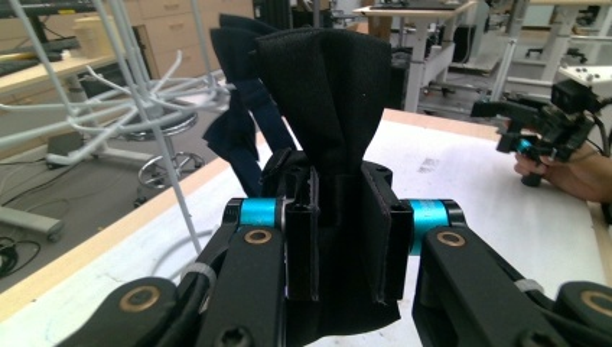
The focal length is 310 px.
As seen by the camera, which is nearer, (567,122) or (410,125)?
(567,122)

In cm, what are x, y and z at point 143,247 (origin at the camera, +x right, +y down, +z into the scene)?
(-20.1, 9.2, 38.6)

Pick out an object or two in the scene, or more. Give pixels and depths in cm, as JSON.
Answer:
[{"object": "black fabric", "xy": [325, 93], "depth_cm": 9.1}]

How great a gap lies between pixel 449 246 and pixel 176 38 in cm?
307.4

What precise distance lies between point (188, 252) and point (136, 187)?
147.8 cm

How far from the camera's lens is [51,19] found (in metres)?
1.75

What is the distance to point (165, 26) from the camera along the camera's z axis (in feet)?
8.38

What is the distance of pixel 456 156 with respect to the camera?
0.54m

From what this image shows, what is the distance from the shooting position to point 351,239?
9.7 centimetres

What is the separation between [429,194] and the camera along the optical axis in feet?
1.48

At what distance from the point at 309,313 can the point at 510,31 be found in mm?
2345

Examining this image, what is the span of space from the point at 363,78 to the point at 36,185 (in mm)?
2198

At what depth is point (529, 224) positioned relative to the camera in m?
0.39

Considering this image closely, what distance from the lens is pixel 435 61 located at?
215.0 cm

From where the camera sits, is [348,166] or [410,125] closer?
[348,166]

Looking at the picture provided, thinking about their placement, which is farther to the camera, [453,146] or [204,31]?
[204,31]

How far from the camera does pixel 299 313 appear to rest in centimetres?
9.2

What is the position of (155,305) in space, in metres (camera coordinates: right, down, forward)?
(-0.026, 0.023, 0.054)
